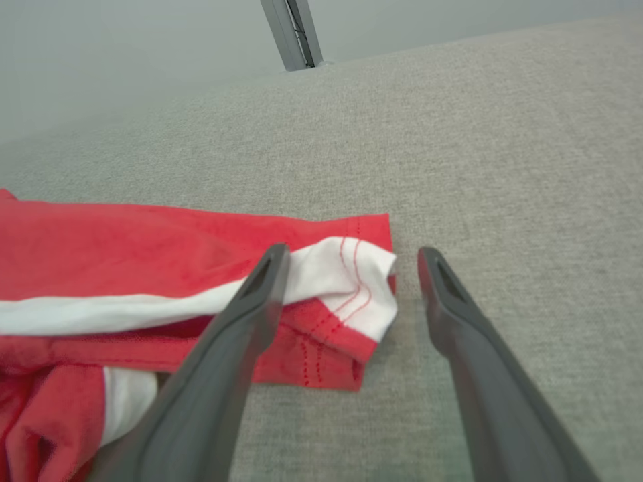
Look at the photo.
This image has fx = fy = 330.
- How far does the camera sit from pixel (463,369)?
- about 7.0 cm
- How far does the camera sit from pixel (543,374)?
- about 9.6 cm
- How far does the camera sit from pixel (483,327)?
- about 7.3 cm
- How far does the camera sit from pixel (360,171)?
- about 17.5 cm
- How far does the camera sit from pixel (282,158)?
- about 20.2 cm
